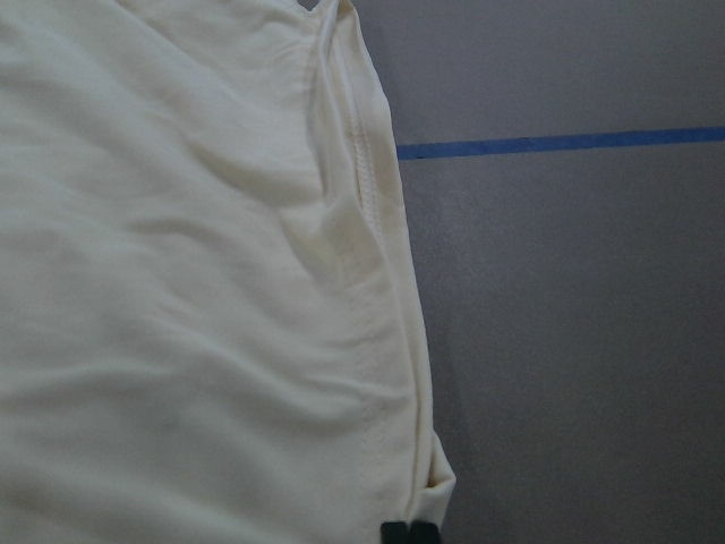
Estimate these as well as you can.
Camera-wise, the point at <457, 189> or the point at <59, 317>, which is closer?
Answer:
the point at <59, 317>
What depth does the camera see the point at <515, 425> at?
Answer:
18.4cm
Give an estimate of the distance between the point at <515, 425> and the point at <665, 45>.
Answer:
26.6cm
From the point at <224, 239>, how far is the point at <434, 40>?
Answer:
19.0cm
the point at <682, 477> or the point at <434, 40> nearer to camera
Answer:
the point at <682, 477>
